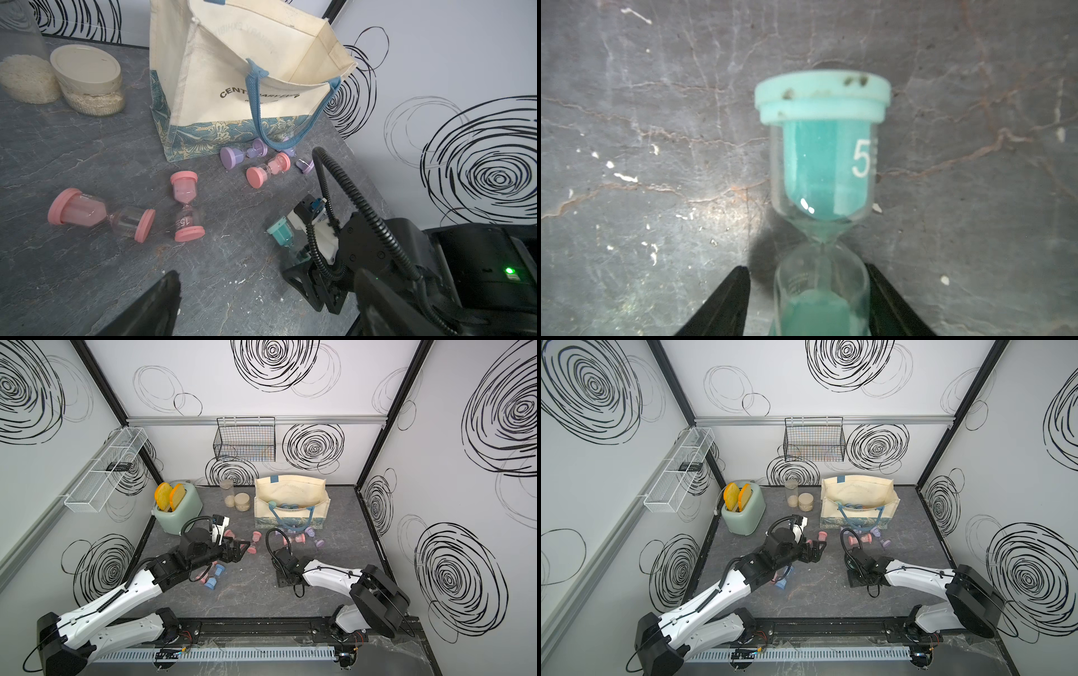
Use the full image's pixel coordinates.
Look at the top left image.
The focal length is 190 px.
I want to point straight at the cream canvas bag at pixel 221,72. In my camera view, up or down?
up
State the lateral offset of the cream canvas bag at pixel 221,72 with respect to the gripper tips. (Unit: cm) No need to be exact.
left by 6 cm
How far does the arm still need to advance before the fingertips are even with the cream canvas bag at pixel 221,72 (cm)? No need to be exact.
22 cm
